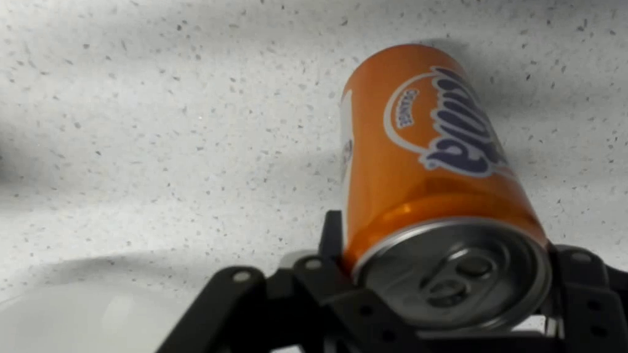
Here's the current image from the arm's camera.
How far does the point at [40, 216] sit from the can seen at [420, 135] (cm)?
approx. 22.3 cm
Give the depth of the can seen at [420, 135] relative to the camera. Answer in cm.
approx. 13.8 cm
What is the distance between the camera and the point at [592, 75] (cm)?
approx. 21.4 cm
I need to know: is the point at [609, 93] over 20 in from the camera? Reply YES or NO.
NO
